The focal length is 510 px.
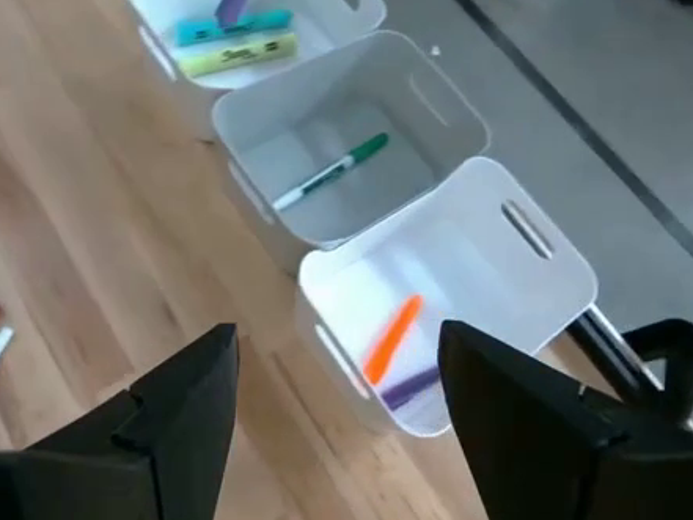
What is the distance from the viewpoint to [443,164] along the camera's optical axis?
47.2cm

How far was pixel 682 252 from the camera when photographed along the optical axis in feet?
5.869

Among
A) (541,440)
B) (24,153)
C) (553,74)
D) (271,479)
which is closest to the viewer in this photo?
(541,440)

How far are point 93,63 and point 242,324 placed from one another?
0.278 meters

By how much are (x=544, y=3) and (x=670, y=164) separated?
812 millimetres

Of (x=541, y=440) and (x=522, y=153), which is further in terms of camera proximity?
(x=522, y=153)

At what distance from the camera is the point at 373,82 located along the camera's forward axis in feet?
1.561

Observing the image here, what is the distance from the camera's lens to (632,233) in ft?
5.794

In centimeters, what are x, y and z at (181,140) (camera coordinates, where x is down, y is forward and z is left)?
(-10.5, 43.4, 14.5)

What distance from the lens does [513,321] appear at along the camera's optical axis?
441 millimetres

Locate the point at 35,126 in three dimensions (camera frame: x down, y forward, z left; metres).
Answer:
(-0.112, 0.401, 0.261)

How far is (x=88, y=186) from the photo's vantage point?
15.51 inches

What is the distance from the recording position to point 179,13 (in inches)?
17.81

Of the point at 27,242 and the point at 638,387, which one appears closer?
the point at 27,242

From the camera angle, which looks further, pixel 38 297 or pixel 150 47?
pixel 150 47

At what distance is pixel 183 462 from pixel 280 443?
31.0 centimetres

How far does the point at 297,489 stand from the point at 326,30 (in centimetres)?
42.6

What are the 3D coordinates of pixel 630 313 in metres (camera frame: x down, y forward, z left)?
(0.162, 1.633, -0.858)

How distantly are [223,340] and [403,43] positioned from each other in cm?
40.3

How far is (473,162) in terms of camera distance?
1.332ft

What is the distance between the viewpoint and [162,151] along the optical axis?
424 millimetres

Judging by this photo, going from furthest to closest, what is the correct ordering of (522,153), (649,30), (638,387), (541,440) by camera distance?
(649,30)
(522,153)
(638,387)
(541,440)

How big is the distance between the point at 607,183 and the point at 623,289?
0.396 meters
